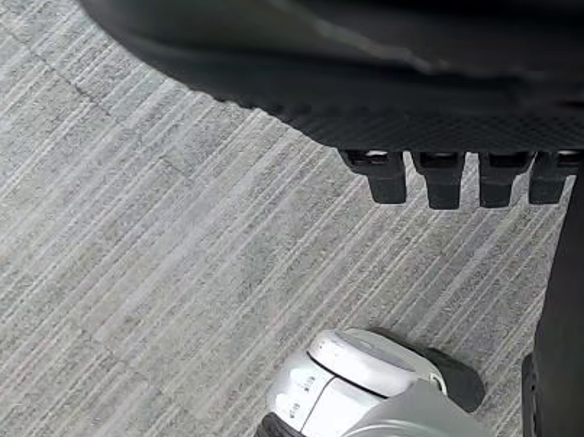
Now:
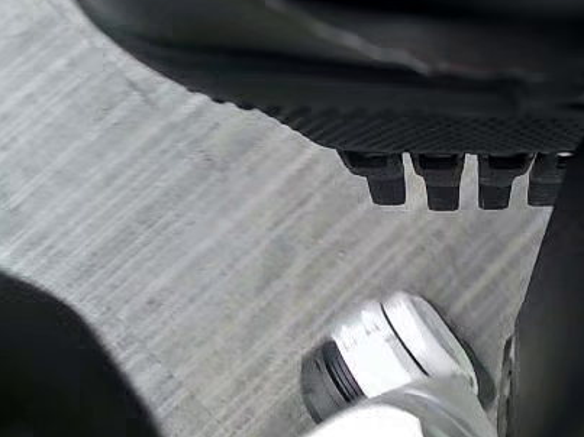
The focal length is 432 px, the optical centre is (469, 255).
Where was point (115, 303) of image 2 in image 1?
[90, 324]
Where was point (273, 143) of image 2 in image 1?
[239, 142]
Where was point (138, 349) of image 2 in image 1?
[121, 370]
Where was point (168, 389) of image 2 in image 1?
[159, 407]
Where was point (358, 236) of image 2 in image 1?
[339, 232]
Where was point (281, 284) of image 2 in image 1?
[264, 288]
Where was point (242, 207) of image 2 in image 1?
[213, 212]
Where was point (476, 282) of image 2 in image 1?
[465, 269]
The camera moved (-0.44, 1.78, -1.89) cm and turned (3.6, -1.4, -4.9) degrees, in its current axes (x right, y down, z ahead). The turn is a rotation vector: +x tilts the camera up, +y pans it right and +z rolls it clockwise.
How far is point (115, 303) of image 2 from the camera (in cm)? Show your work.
Match in image 1: (90, 324)
Lens distortion: small
Without the rotation = (90, 324) rotated by (-3.6, 1.4, 4.9) degrees = (99, 318)
Shift in x = 99 − 115 = -16 px
Pixels from centre = 99 − 469 = -370 px
Depth = (focal length × move right − pixels from centre × move ahead) / shift = (432 × (-0.44) − (-370) × (-1.89)) / (-16) = (-190.08 − 699.3) / (-16) = -889.38 / (-16) = 55.6 cm
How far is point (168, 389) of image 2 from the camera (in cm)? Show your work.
Match in image 1: (159, 407)
Lens distortion: small
Without the rotation = (159, 407) rotated by (-3.6, 1.4, 4.9) degrees = (155, 408)
Shift in y = 408 − 389 = 19 px
Pixels from centre = 408 − 255 = 153 px
Depth = (focal length × move down − pixels from centre × move ahead) / shift = (432 × 1.78 − 153 × (-1.89)) / 19 = (768.96 − (-289.17)) / 19 = 1058.13 / 19 = 55.7 cm
